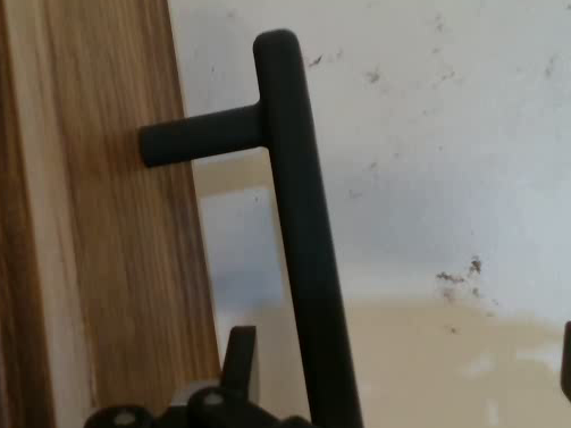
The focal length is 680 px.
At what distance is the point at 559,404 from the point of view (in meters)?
0.253

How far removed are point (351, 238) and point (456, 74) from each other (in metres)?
0.076

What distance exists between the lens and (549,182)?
0.259 m

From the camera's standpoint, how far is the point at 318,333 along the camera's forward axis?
0.198 metres

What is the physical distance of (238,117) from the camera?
21.7 cm

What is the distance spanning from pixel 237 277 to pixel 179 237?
40 mm

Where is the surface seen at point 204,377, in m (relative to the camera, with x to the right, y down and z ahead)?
(-0.029, 0.060, 0.250)

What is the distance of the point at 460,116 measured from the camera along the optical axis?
26.8 cm

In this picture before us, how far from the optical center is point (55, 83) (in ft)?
0.584

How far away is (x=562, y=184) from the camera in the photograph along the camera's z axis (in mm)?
258

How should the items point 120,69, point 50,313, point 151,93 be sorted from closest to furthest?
1. point 50,313
2. point 120,69
3. point 151,93

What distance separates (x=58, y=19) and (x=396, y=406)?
182 mm

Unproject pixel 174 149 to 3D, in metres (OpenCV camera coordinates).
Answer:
(-0.036, -0.021, 0.220)

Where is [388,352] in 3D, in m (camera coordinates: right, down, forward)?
(0.040, 0.054, 0.268)

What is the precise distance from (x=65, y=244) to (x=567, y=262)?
0.593 feet

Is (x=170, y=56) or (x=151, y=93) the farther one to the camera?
(x=170, y=56)

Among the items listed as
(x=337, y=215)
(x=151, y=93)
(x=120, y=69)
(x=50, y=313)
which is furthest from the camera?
(x=337, y=215)

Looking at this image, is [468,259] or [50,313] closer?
[50,313]

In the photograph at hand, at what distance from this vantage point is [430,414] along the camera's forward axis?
0.862ft

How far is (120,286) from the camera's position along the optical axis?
192 millimetres

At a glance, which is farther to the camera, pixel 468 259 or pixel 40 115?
pixel 468 259

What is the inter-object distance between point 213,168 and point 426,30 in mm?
102

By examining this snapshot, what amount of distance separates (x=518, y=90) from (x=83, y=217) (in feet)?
0.564
